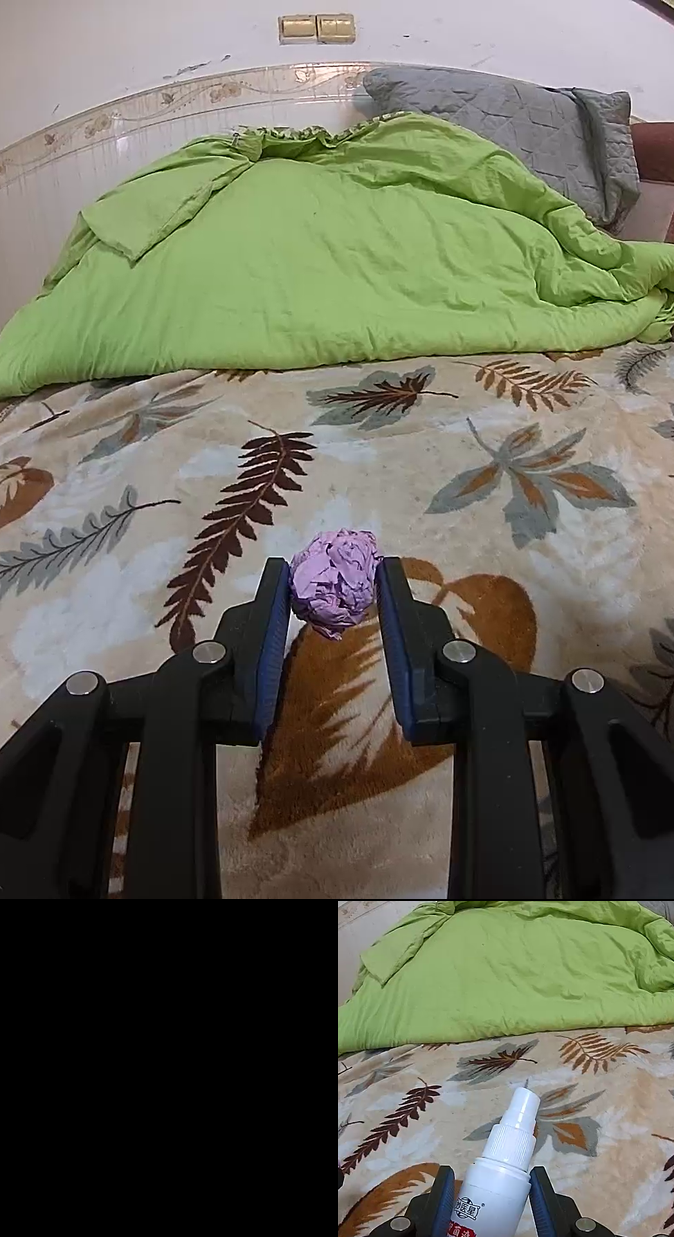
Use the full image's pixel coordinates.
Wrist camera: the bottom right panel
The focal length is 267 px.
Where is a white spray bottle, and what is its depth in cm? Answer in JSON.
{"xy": [490, 1203], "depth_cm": 9.9}
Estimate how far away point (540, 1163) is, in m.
0.255
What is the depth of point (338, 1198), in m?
0.261
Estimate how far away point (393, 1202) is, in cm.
24.7
